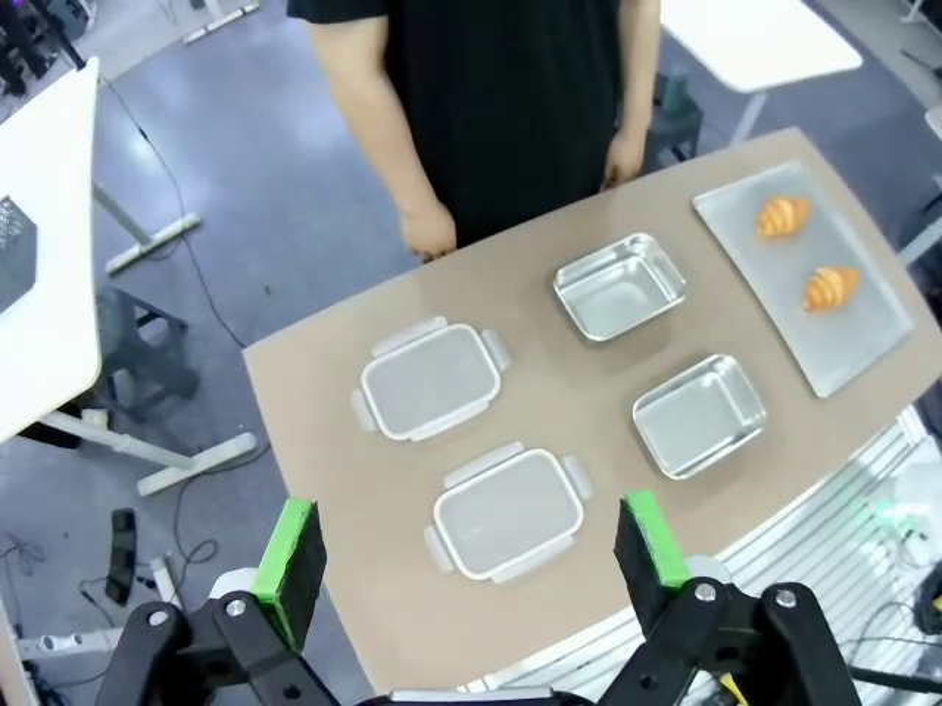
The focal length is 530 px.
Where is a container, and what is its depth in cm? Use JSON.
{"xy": [615, 287], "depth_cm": 82.1}
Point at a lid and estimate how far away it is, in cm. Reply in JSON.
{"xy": [495, 521], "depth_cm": 71.2}
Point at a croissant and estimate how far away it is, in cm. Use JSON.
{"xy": [832, 286], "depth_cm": 75.9}
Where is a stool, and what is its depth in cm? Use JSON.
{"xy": [155, 364], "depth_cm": 151.6}
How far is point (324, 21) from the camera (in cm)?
49.5
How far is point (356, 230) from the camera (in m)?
1.92
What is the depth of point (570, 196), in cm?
89.0
